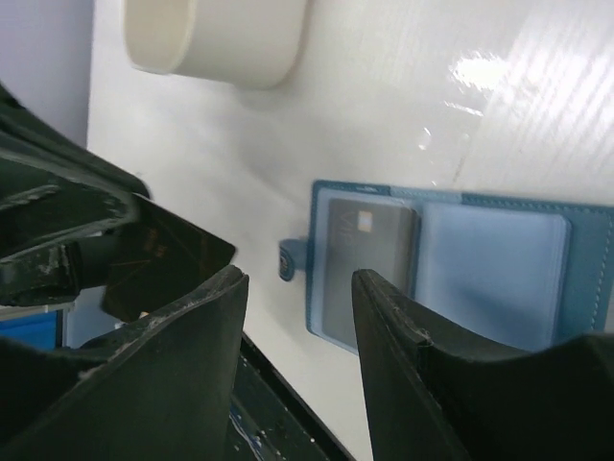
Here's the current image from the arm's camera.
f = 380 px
- At what distance from the camera does the surface at (544,27) appear, in centimetres?
- 15.1 centimeters
- Estimate the distance from the camera to the surface at (272,429). (Unit: centimetres)
- 30.1 centimeters
- Taking depth into account, what's the distance between the surface at (466,109) and the surface at (389,33), in centimetres?
- 6.3 centimeters
- What's the distance to the surface at (466,383) from the camera position, in centimetres?
- 4.7 centimeters
- what is distance of the surface at (421,127) to the camera
(Unit: centimetres)
- 19.2 centimeters
- The surface at (578,410) closer than 5.5 centimeters to the lens? (Y/N)
- Y
